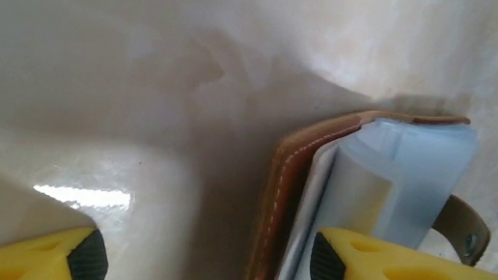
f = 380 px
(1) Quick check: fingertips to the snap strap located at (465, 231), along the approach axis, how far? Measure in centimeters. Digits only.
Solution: 5.8
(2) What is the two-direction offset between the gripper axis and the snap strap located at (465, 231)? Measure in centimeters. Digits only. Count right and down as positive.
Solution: 11.6, 5.2
